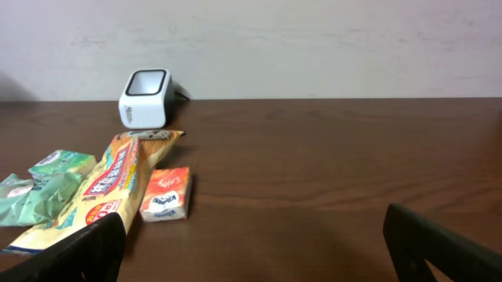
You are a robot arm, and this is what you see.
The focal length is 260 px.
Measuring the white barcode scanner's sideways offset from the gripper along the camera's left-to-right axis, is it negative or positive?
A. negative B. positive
A
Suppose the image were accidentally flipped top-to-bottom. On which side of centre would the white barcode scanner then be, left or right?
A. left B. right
A
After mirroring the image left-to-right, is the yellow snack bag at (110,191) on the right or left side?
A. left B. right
B
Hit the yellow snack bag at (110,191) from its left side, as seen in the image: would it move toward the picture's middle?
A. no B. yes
B
